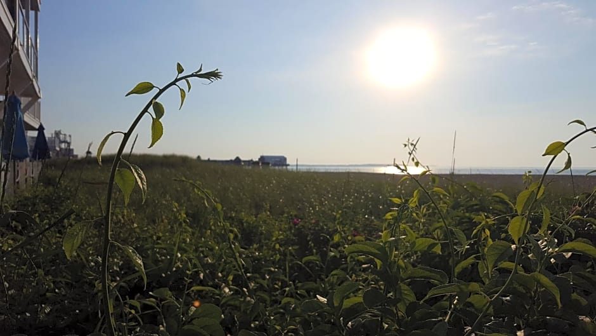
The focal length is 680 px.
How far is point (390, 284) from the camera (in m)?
1.55
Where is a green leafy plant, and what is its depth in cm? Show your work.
Location: (135, 171)
Edge pixels: (108, 331), (179, 63)
Size in the image = √((179 - 108)² + (331 - 63)²) = 277 px
Real size ≈ 46.7 cm
Distance from the camera = focal length × real size / size in the image = 680 × 46.7 / 277 = 114.6 cm
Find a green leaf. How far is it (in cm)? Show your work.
Location: (453, 289)
Edge pixels: (427, 294), (479, 285)
Size in the image = √((479 - 427)² + (294 - 285)²) = 53 px
Real size ≈ 10.2 cm
Distance from the camera = focal length × real size / size in the image = 680 × 10.2 / 53 = 130.9 cm
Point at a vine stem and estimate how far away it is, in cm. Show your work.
Location: (112, 183)
Edge pixels: (108, 333), (177, 76)
Size in the image = √((177 - 108)² + (333 - 76)²) = 266 px
Real size ≈ 45.2 cm
Distance from the camera = focal length × real size / size in the image = 680 × 45.2 / 266 = 115.5 cm
